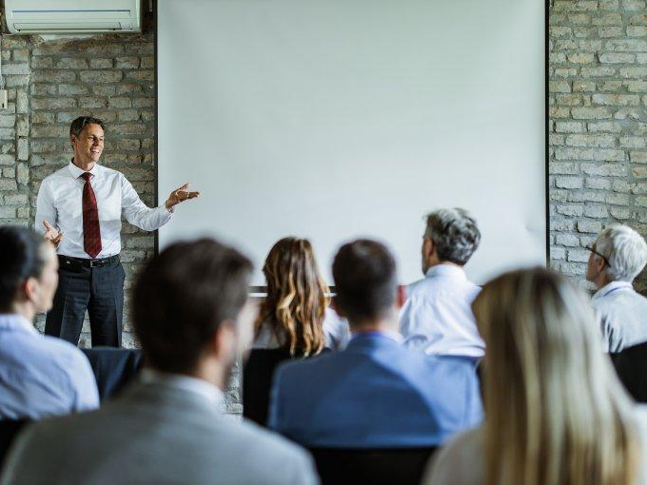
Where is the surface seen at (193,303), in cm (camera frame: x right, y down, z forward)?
(-18, 8, 95)

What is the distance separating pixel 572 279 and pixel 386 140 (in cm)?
151

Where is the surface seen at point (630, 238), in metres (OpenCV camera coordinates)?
(1.18, -0.02, 2.68)

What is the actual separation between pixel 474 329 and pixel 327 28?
248 centimetres

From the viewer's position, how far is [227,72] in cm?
430

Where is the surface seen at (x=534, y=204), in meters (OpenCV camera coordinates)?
(1.28, -0.23, 4.24)

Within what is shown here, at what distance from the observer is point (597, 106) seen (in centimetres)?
443

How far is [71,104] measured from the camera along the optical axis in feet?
14.6

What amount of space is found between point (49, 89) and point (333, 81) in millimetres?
1827

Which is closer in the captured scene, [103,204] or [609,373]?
[609,373]

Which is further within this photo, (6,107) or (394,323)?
(6,107)

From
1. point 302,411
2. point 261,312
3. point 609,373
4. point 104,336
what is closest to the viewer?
point 609,373

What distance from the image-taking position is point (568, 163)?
14.6 ft

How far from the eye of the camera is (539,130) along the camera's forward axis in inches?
167

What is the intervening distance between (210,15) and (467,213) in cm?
237

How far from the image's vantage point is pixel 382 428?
1.39m

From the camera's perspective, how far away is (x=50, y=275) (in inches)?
68.3

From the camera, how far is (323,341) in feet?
7.53

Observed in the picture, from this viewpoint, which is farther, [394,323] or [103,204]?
[103,204]

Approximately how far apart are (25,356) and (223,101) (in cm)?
297

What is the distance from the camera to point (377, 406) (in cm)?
140

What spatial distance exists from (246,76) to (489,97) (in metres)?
1.49

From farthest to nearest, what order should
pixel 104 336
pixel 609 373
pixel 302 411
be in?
pixel 104 336
pixel 302 411
pixel 609 373
